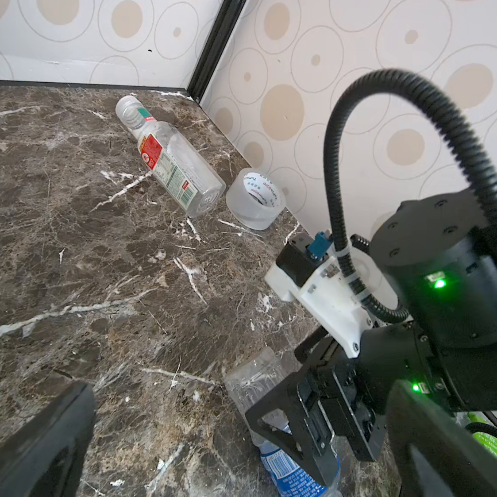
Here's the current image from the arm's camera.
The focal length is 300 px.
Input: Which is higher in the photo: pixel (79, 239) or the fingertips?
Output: Pixel (79, 239)
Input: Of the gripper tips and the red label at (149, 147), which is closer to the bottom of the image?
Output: The gripper tips
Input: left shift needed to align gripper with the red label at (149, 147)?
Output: Yes
